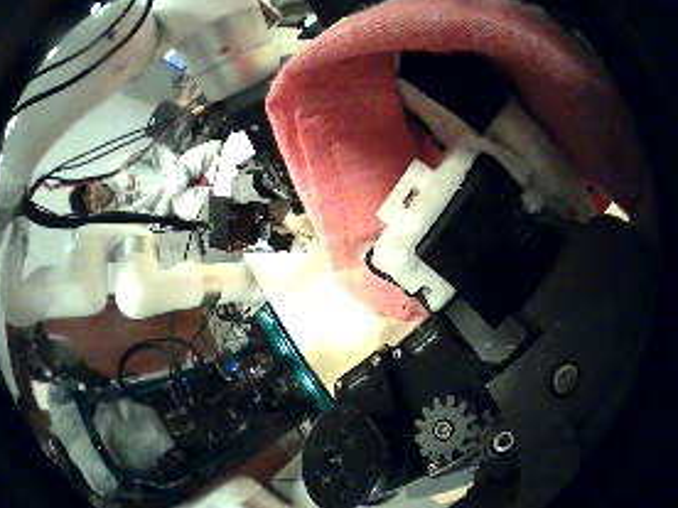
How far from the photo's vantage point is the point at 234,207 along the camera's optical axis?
0.19 meters

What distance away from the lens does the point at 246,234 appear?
0.683ft

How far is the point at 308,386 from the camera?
0.38m

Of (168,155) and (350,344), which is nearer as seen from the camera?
(350,344)

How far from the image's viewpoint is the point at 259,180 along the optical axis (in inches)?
7.69

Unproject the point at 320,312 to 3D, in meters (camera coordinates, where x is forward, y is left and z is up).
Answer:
(0.319, 0.031, -0.104)

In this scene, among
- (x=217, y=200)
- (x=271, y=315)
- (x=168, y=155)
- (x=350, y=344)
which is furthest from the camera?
(x=168, y=155)

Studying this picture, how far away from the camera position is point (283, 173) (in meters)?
0.17

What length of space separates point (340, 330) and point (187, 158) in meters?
1.35

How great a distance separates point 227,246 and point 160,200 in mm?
1210

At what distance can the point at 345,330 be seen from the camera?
11.75 inches

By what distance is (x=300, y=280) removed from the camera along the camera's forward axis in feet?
1.11

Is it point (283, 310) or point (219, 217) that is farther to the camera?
point (283, 310)

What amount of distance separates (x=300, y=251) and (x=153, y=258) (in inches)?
10.45

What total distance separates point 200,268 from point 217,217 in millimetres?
199

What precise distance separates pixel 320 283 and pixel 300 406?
34.9cm

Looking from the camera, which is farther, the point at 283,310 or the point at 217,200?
the point at 283,310

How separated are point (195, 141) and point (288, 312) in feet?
7.64

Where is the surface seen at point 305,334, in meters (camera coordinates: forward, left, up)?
(0.330, 0.060, -0.153)

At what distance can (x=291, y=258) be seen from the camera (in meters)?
0.35

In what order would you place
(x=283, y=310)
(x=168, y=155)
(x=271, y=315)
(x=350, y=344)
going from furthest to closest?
1. (x=168, y=155)
2. (x=271, y=315)
3. (x=283, y=310)
4. (x=350, y=344)

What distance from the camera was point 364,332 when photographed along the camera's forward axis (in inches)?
11.20

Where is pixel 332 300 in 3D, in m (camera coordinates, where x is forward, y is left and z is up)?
(0.310, 0.010, -0.079)
